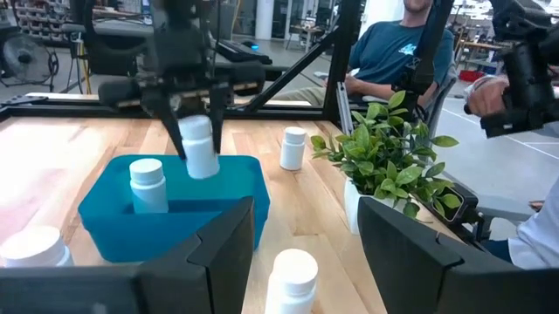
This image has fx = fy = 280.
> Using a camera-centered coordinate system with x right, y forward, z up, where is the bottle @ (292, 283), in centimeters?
(0.8, 21.5, -9.4)
